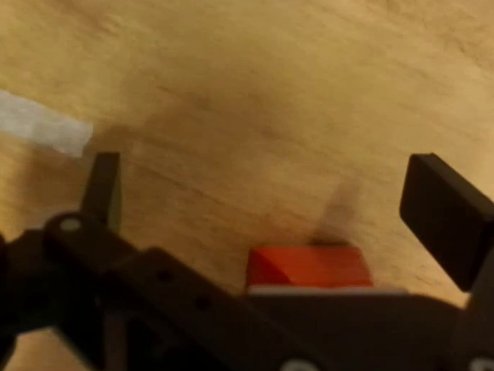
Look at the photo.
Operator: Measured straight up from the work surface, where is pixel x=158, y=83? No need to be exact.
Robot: About 0 inches
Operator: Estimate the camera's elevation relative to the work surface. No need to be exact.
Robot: About 7 inches
